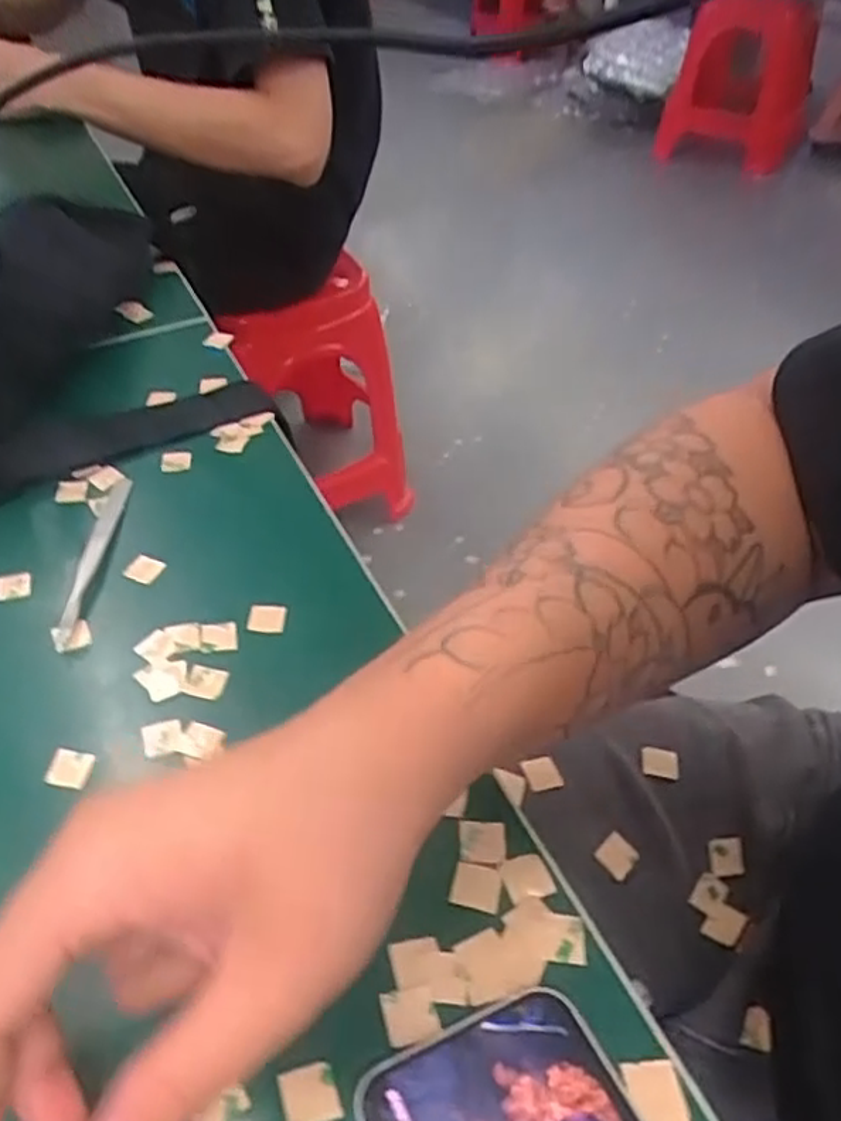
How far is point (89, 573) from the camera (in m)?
0.421
